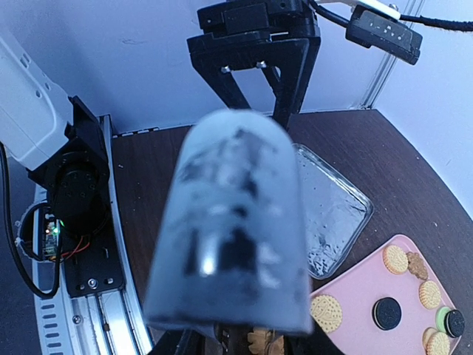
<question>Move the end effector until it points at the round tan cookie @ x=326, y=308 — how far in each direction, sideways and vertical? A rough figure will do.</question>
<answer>0.10 meters to the right / 0.16 meters down</answer>
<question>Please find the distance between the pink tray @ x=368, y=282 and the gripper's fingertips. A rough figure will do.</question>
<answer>About 0.28 meters</answer>
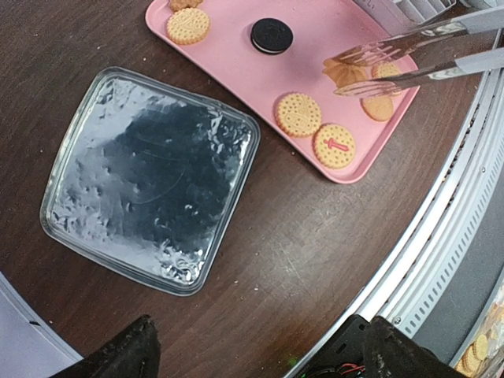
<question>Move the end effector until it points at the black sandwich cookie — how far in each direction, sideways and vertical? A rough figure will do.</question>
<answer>0.01 meters to the right / 0.14 meters up</answer>
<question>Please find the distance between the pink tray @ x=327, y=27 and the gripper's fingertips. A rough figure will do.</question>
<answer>About 0.33 meters</answer>
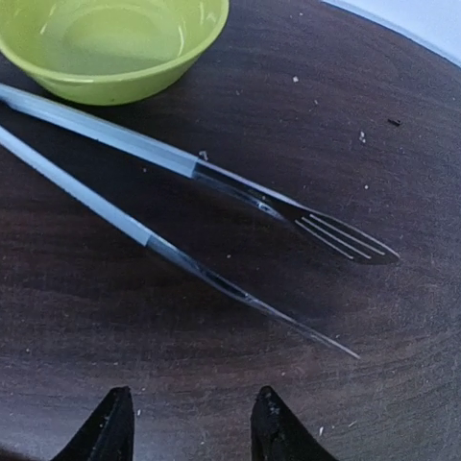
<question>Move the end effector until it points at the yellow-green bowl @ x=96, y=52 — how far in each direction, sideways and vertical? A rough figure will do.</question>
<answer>0.05 meters to the left / 0.11 meters up</answer>
